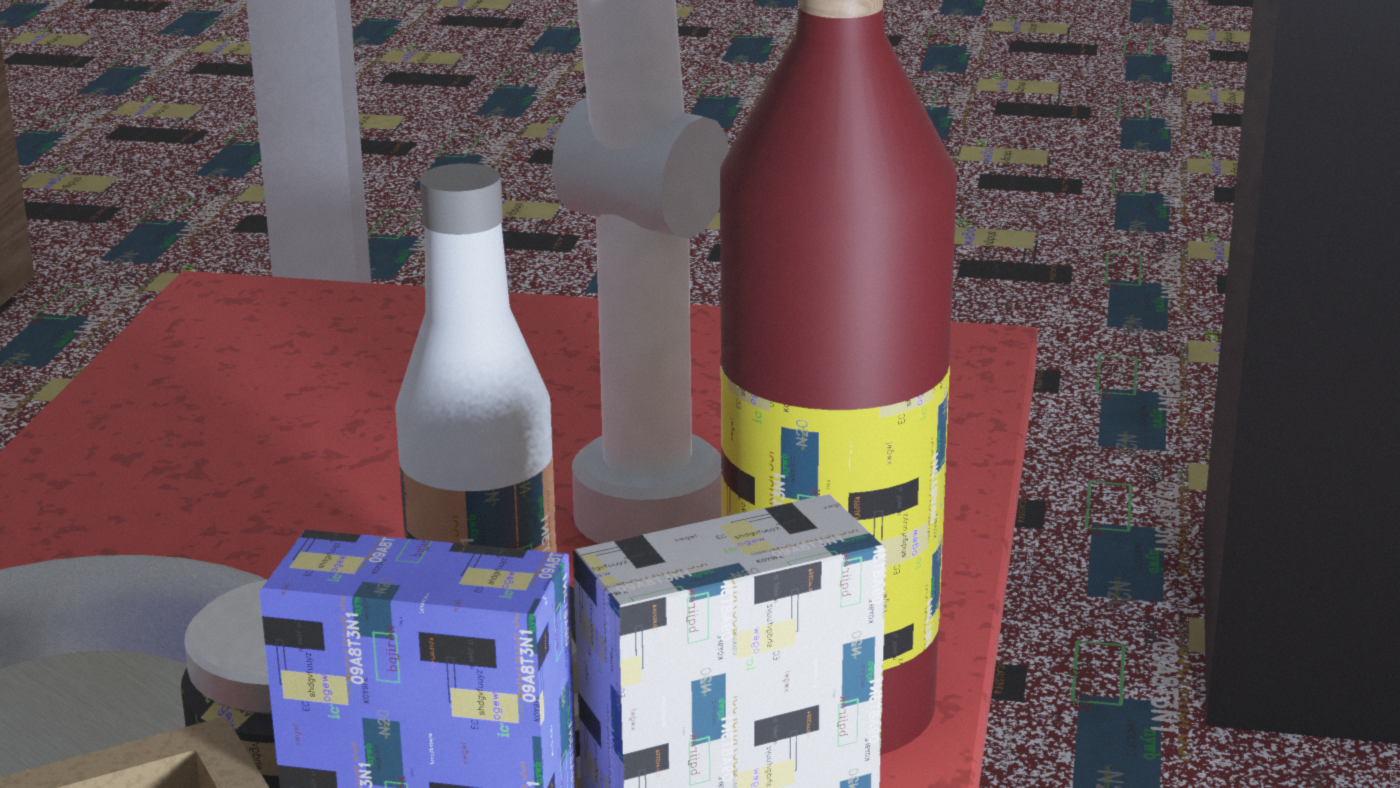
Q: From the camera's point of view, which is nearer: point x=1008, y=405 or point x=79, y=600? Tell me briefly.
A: Should be point x=79, y=600.
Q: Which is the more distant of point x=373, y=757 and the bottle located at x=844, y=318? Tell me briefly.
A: The bottle located at x=844, y=318, I'd say.
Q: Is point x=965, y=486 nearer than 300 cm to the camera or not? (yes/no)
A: Yes.
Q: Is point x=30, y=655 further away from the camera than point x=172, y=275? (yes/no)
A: No.
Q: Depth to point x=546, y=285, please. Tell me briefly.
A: The depth is 293.0 cm.
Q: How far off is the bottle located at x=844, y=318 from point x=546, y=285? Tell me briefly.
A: approx 210.4 cm
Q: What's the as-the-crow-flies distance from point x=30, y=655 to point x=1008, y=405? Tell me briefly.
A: Around 51.0 cm.
